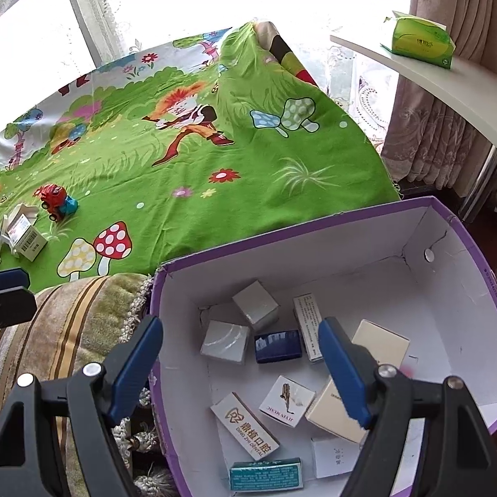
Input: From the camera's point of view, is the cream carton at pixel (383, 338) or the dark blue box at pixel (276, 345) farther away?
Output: the dark blue box
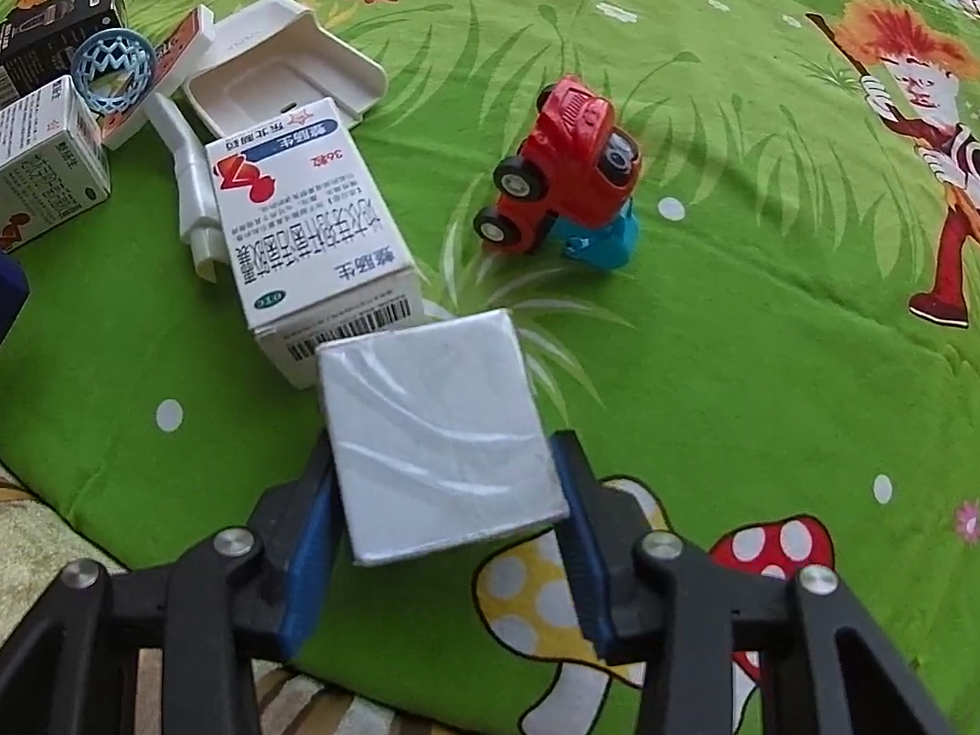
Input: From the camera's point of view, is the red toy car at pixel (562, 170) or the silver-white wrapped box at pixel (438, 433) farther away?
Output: the red toy car
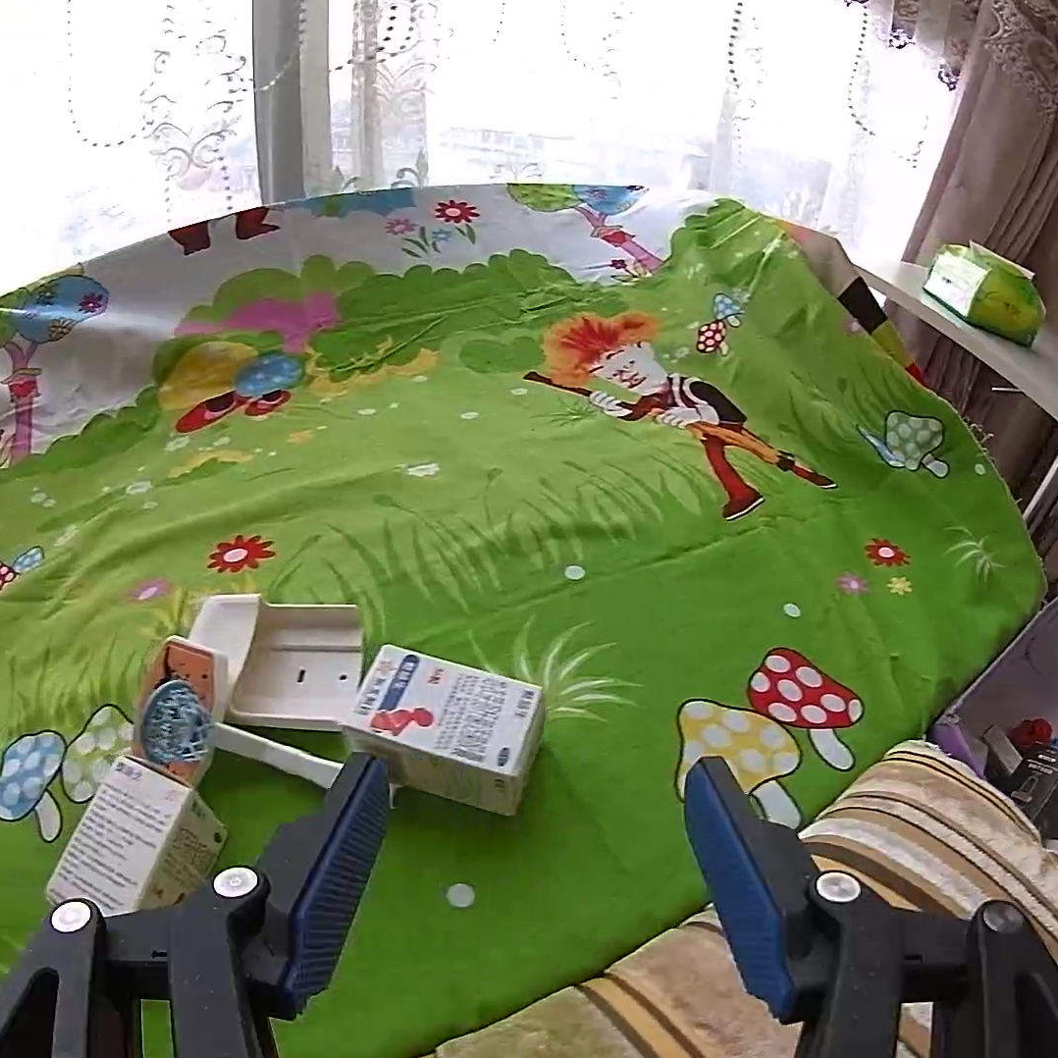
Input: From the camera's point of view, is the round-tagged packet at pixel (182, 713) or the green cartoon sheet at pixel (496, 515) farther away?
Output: the green cartoon sheet
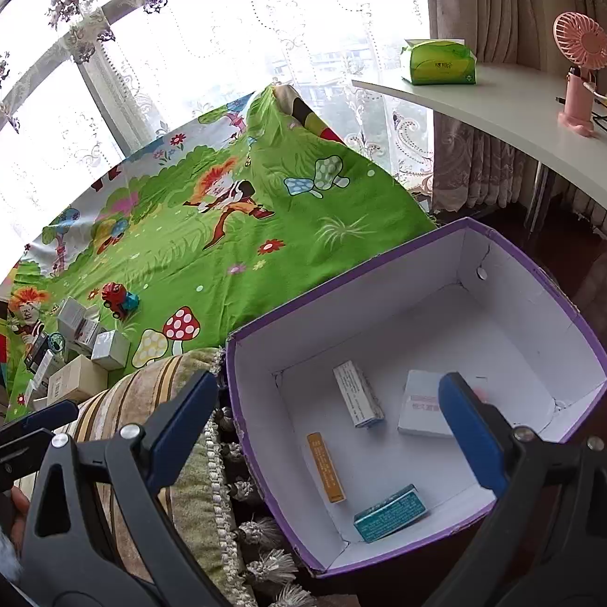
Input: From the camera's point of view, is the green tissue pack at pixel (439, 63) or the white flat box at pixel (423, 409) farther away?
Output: the green tissue pack
